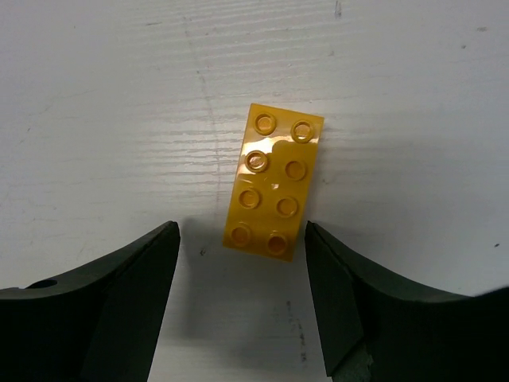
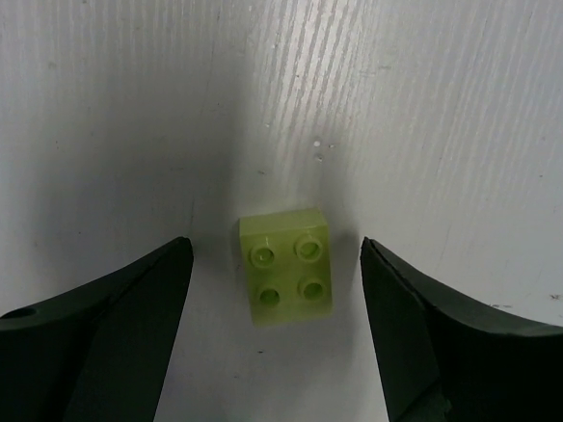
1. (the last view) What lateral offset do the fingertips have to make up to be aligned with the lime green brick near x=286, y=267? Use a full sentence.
Measured left/right from the fingertips, the lime green brick near x=286, y=267 sits 0.5 cm to the right.
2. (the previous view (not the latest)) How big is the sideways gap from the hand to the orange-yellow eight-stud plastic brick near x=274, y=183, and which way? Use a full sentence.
The side offset from the fingertips to the orange-yellow eight-stud plastic brick near x=274, y=183 works out to 1.5 cm to the right.
